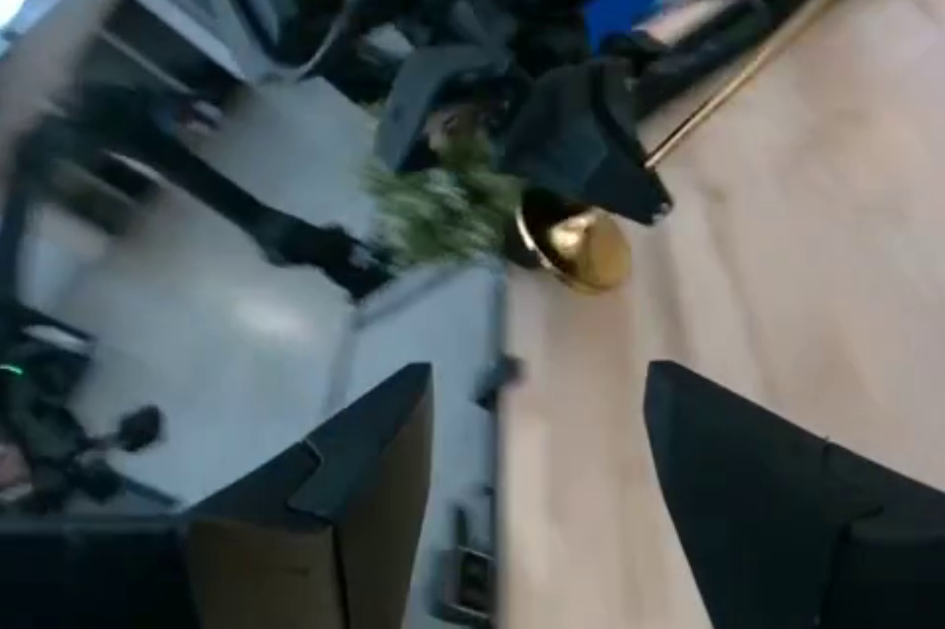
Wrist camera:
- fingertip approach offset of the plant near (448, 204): 16.8 inches
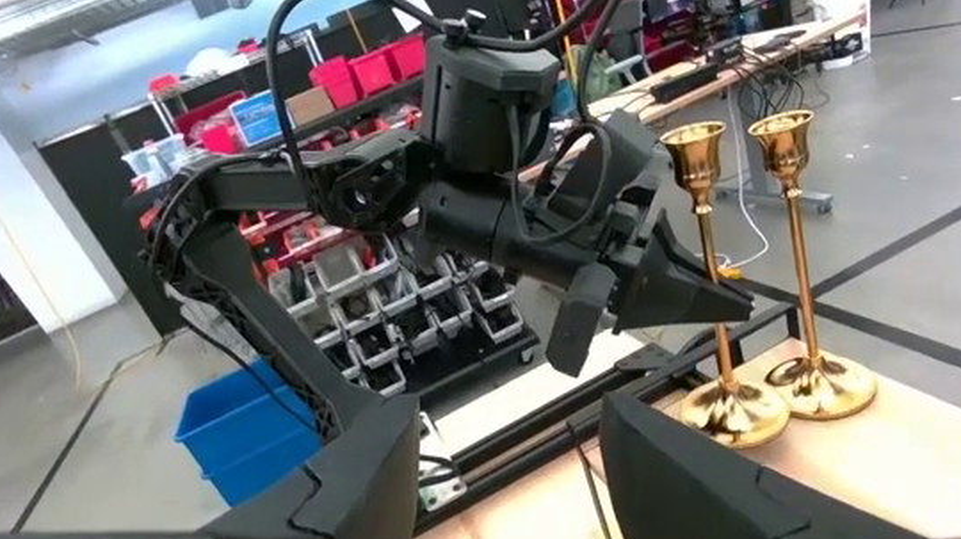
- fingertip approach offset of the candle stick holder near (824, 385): 10.0 inches
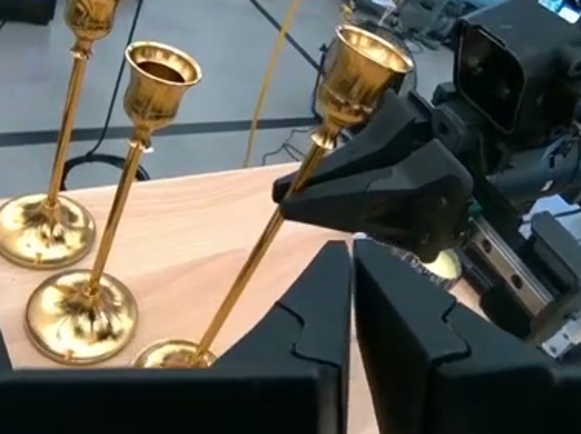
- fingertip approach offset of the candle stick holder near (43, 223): 8.4 inches
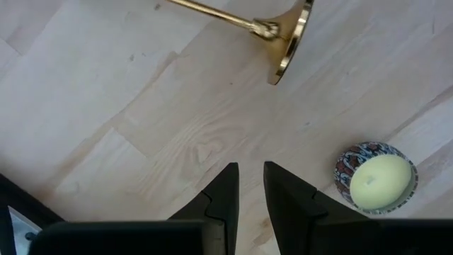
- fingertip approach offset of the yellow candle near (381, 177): 3.0 inches
